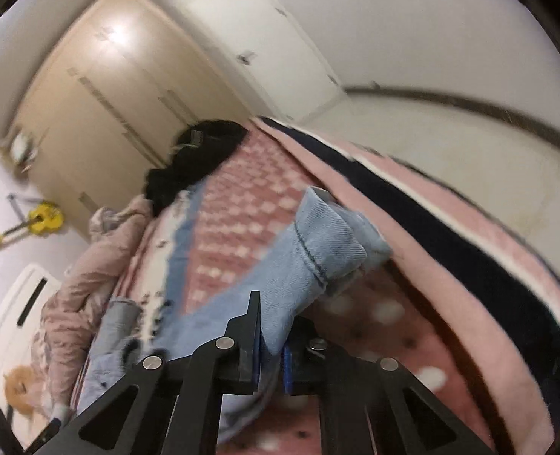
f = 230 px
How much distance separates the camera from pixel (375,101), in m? It's 1.755 metres away.
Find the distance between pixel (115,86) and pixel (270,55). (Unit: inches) roughly 60.5 inches
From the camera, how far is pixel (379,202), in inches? I'd say 8.9 inches.
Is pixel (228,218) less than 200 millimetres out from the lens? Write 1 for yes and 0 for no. 0
